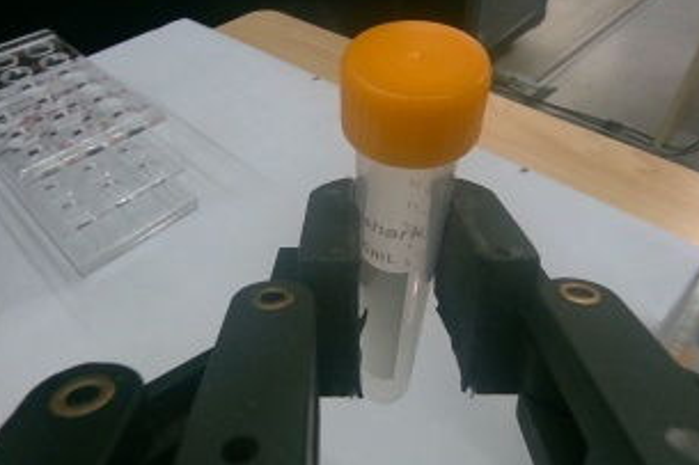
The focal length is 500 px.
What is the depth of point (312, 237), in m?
0.081
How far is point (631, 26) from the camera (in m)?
2.052
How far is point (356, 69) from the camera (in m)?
0.061
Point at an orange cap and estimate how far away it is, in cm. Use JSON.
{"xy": [413, 62], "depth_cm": 6.1}
